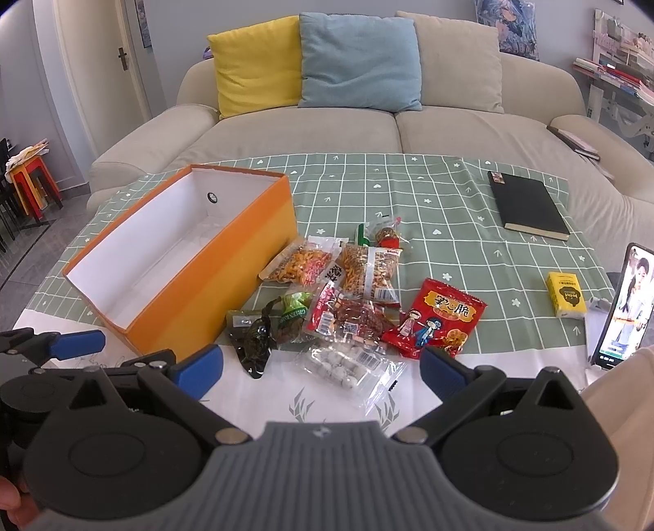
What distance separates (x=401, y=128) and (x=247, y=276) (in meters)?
0.73

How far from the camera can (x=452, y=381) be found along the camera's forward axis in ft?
0.32

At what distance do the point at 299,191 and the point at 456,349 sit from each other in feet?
1.45

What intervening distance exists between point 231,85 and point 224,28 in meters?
0.47

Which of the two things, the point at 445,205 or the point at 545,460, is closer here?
the point at 545,460

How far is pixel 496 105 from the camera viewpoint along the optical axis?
92.7 centimetres

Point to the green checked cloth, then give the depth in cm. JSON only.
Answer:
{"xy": [368, 184], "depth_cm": 60.7}

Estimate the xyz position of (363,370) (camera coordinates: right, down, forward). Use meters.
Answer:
(0.042, 0.099, 0.309)

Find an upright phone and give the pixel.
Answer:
(626, 302)

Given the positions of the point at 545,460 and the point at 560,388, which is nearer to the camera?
the point at 545,460

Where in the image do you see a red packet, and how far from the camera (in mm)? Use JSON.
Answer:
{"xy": [440, 323], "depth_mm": 326}

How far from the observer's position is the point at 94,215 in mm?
808

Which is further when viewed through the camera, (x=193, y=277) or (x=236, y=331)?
(x=236, y=331)

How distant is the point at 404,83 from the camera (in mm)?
889

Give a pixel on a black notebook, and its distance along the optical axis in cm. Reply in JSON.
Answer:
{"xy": [527, 206], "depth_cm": 49.5}

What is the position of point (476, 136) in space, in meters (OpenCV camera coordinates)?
(0.449, -0.405, 0.747)

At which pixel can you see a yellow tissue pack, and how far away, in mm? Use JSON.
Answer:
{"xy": [566, 294], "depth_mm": 334}

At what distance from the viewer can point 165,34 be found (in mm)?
1108

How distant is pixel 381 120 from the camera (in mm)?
877

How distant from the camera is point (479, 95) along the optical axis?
0.91 m

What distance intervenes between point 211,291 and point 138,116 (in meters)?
3.09

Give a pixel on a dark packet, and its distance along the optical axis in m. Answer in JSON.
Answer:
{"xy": [256, 343], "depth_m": 0.329}

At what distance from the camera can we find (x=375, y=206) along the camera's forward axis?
54.7cm
